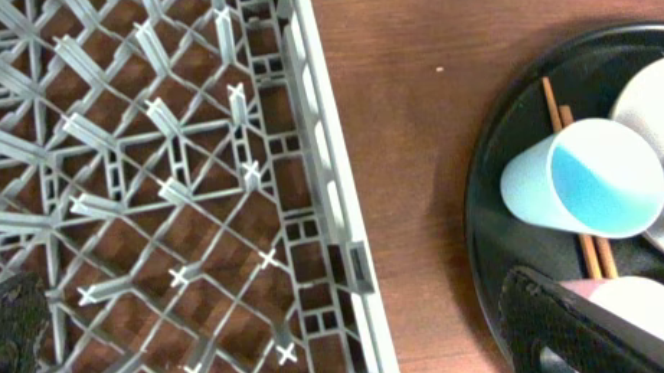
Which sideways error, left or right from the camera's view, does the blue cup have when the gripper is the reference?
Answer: right
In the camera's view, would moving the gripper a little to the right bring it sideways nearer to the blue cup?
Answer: yes
